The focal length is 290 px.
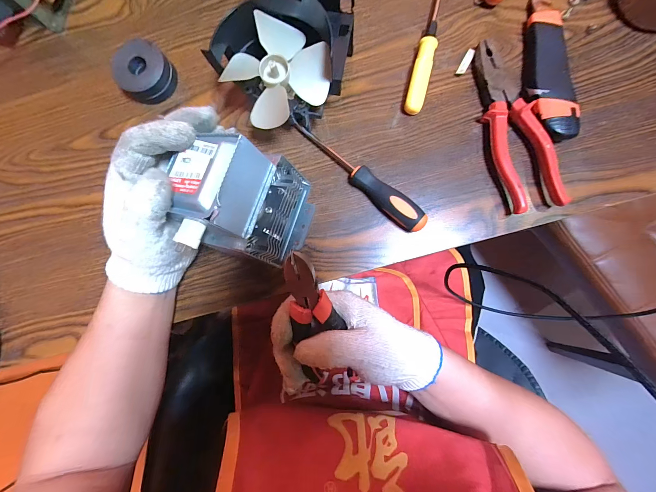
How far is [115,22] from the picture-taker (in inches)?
13.82

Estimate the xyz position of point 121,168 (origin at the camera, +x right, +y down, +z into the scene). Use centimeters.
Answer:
(-16.3, -6.1, 22.6)

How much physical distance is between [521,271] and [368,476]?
2.868ft

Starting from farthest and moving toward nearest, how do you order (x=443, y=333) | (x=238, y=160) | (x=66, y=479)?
1. (x=443, y=333)
2. (x=66, y=479)
3. (x=238, y=160)

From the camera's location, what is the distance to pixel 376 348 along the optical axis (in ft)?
0.76

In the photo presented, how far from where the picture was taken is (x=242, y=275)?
12.99 inches

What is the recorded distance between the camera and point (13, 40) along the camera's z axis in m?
0.36

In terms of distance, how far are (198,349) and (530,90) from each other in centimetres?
68.2

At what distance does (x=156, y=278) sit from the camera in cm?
27.1

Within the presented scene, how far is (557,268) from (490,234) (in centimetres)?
58.9

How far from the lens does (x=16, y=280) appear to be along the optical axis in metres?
0.35

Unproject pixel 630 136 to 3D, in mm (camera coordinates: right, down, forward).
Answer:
(333, -121, 318)

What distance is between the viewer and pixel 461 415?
27.9 cm

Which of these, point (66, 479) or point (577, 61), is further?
point (577, 61)

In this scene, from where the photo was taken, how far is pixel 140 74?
325 millimetres

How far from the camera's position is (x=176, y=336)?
89.5 cm

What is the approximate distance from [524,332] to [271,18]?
4.019ft

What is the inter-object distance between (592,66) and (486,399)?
38.2 centimetres

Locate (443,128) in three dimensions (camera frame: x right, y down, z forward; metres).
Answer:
(0.132, -0.134, 0.329)

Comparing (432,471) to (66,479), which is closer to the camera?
(432,471)

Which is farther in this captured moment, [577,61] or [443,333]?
[443,333]

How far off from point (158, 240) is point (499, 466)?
321mm

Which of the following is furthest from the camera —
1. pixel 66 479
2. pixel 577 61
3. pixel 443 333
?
pixel 443 333
